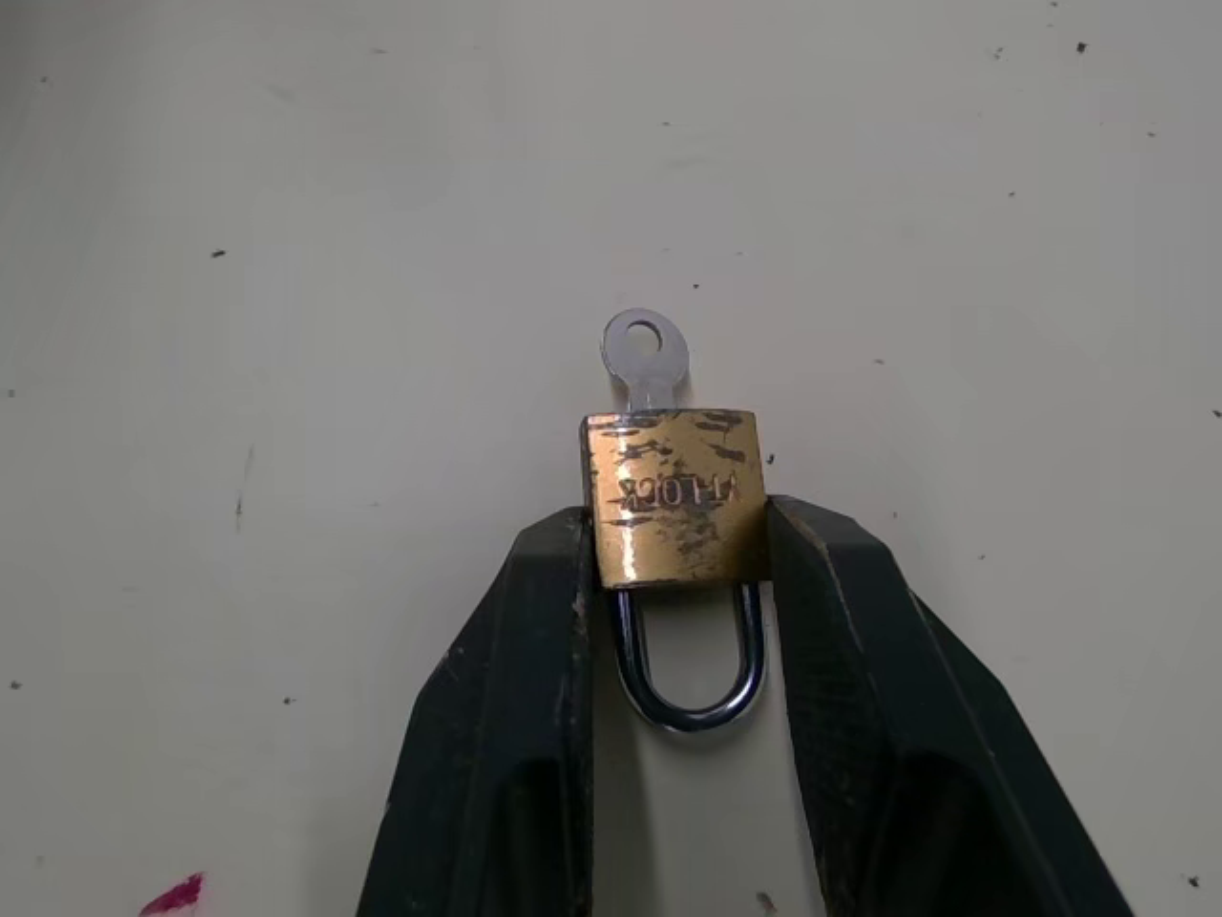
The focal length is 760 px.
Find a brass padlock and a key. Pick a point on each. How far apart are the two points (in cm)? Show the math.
Brass padlock: at (678, 501), depth: about 9.9 cm
Key: at (644, 356), depth: about 11.1 cm
Offset across the image: about 2.1 cm
Depth offset = 11.1 - 9.9 = 1.2 cm
Total distance = sqrt(offset across the image^2 + depth offset^2) = sqrt(2.1^2 + 1.2^2) = 2.4 cm
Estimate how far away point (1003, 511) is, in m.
0.114
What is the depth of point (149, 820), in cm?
9.0
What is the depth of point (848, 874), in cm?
6.9
